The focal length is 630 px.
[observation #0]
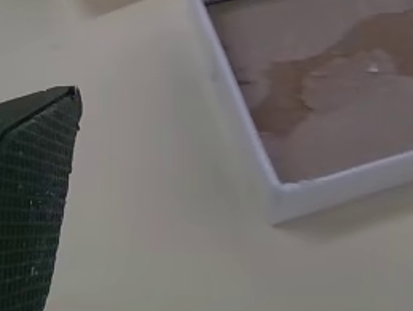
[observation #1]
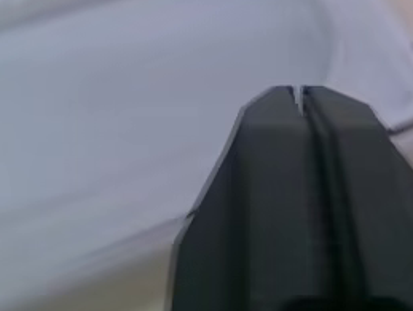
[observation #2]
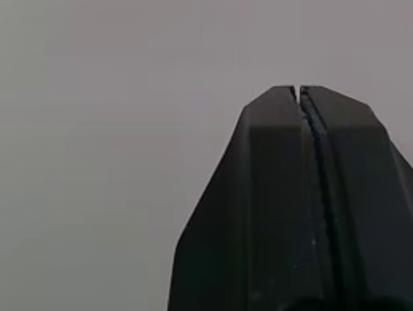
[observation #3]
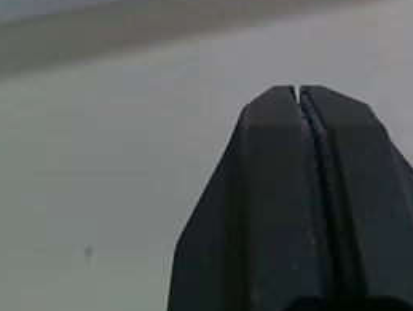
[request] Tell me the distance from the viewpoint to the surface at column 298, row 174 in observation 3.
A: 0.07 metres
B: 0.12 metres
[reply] A
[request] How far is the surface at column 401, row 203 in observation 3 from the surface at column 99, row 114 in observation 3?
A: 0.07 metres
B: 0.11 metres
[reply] A
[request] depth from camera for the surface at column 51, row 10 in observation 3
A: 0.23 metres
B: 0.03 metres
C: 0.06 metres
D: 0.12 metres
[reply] D
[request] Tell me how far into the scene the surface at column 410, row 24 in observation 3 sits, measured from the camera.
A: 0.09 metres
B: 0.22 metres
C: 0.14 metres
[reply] C
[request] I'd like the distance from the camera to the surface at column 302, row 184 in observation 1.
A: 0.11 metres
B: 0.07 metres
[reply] B
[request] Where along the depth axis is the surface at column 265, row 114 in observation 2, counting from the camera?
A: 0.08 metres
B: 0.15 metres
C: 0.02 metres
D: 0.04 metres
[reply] A
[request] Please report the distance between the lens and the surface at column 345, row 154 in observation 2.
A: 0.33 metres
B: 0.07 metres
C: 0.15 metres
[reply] B
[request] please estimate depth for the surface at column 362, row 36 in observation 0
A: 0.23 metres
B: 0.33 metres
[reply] A
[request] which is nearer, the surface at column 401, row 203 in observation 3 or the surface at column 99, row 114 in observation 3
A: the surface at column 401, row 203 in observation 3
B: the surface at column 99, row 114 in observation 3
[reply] A
